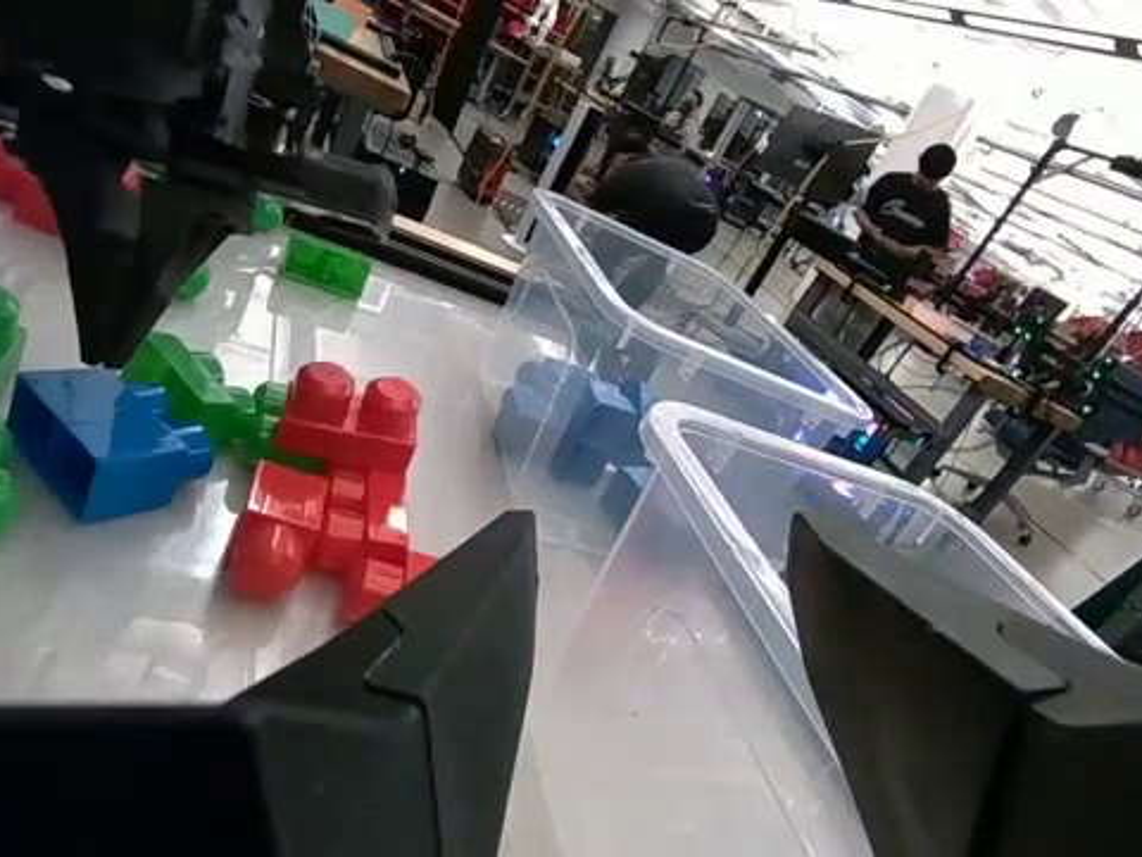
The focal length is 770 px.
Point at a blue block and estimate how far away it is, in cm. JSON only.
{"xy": [110, 455], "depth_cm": 29.6}
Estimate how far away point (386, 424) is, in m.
0.365
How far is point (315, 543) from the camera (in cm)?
32.7
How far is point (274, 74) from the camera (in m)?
0.298
